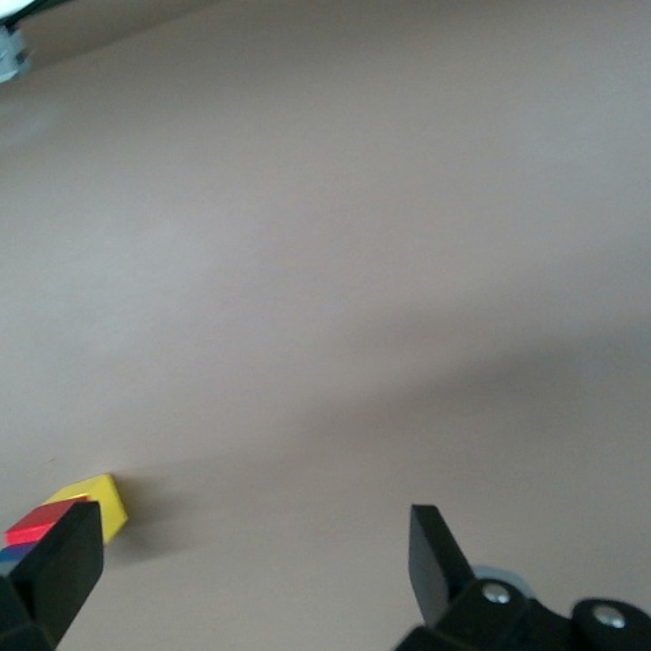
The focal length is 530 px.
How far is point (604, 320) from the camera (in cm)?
44.7
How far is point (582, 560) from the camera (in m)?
0.47
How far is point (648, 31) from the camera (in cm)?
42.3
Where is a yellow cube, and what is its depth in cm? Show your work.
Location: (98, 488)
Endpoints: (70, 484), (125, 521)
Apparent size = √((125 − 70)² + (521 − 484)²) = 66 px
Physical size ≈ 6.1 cm
Depth = focal length × physical size / apparent size = 530 × 6.1 / 66 = 49.0 cm
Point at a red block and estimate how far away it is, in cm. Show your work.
Location: (31, 528)
Endpoints: (8, 546), (68, 499)
Apparent size = √((68 − 8)² + (546 − 499)²) = 76 px
Physical size ≈ 6.1 cm
Depth = focal length × physical size / apparent size = 530 × 6.1 / 76 = 42.5 cm
